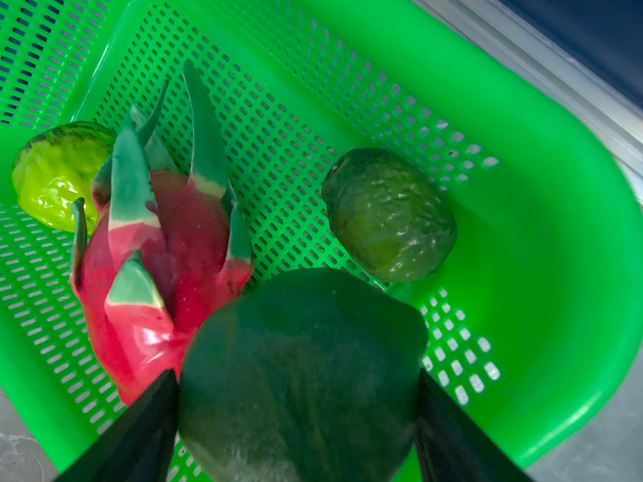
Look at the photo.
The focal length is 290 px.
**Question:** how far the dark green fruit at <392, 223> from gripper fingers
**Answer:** 0.079m away.

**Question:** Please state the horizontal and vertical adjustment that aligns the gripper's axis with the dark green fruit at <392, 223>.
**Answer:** The gripper should go 0.047m right and 0.025m up.

